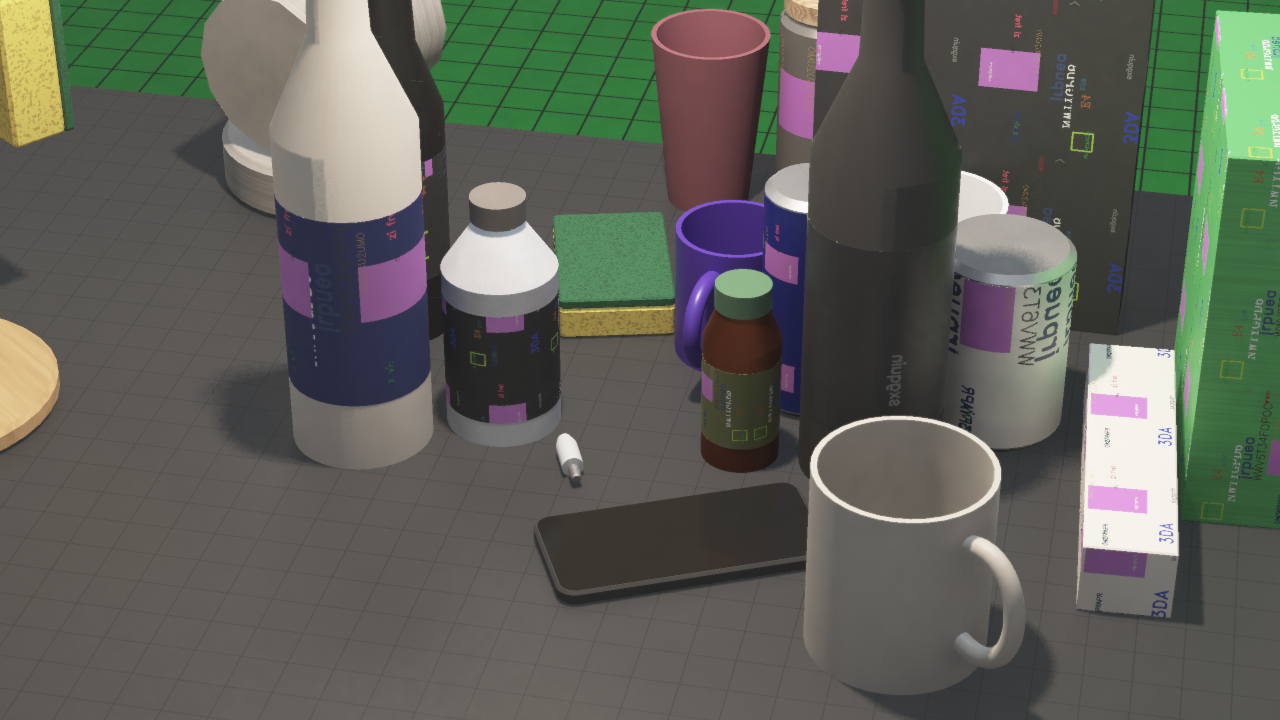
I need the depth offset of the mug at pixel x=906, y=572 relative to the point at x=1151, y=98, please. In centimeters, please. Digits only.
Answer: -221
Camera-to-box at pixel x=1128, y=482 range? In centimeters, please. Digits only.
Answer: 136
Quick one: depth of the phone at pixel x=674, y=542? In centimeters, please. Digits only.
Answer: 137
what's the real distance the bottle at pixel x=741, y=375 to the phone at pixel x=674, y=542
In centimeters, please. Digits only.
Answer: 10
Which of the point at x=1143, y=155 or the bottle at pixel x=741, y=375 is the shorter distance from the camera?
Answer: bottle at pixel x=741, y=375
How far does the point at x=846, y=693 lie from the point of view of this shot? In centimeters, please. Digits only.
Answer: 128
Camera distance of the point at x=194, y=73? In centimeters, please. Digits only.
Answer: 350
